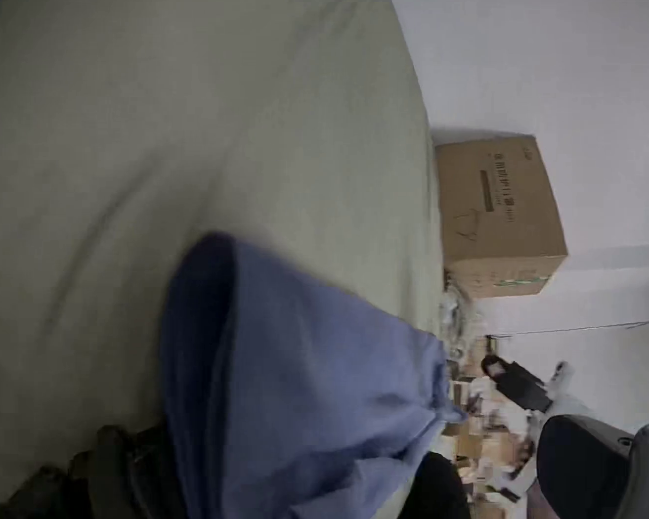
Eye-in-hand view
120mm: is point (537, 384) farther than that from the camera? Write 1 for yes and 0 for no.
1
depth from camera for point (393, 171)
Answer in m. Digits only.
0.343
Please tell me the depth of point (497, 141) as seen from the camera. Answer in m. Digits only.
1.039
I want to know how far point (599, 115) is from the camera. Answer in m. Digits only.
0.696
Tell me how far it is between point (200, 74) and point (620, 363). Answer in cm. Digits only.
491.9
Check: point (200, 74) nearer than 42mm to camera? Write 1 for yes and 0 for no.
0
